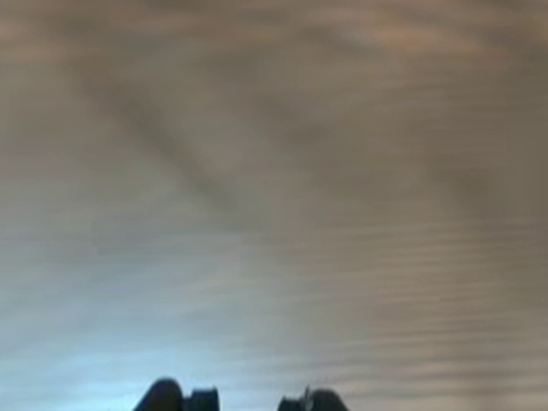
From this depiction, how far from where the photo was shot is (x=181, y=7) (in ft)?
0.92

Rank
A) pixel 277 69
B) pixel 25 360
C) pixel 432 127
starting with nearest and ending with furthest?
pixel 25 360 → pixel 277 69 → pixel 432 127

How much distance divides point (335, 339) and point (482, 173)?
0.10m

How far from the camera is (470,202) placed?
0.32 meters

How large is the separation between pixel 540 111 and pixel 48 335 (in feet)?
0.82

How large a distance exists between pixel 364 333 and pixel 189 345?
8.0cm

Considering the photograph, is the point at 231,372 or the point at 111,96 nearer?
the point at 111,96

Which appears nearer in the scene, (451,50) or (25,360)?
(25,360)

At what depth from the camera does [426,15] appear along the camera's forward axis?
312mm

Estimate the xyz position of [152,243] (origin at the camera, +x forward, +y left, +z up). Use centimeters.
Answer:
(28.3, 5.2, -1.6)

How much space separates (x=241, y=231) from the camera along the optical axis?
294 millimetres

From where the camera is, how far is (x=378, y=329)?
314 mm

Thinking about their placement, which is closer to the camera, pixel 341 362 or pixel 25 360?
pixel 25 360

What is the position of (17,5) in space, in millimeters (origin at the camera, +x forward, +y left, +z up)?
(263, 103, 80)

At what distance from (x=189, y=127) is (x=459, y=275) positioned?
14.5 centimetres

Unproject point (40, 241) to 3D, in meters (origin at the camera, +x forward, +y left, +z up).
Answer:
(0.271, 0.095, -0.015)

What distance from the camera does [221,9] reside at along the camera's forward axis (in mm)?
285

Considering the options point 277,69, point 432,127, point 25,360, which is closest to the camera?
point 25,360

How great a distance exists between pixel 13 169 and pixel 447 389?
0.22 m

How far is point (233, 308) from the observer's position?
0.966 ft

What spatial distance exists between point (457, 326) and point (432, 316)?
0.57 inches

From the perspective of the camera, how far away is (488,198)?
32.6 cm

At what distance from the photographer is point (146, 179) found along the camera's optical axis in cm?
28.1
